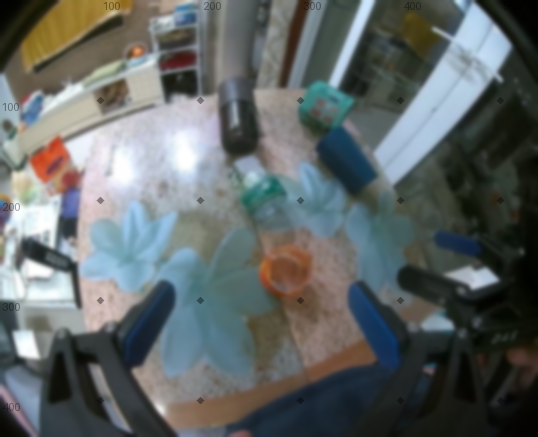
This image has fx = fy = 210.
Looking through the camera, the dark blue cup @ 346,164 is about 0.336 metres away.
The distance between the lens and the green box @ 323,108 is 0.355 metres.
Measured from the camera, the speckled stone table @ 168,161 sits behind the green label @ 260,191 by 0.071 metres.
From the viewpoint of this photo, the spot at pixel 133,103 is 1.283 metres away.
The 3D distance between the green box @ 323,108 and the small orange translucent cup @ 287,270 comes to 0.315 metres.
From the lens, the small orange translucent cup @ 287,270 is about 0.301 metres away.
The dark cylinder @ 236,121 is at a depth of 0.316 metres.
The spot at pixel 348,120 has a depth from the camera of 0.472 metres.
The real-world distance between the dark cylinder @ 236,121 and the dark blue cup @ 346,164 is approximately 0.205 metres.
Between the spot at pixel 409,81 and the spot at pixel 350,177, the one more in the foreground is the spot at pixel 350,177.
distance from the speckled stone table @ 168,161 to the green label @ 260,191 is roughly 0.202 metres
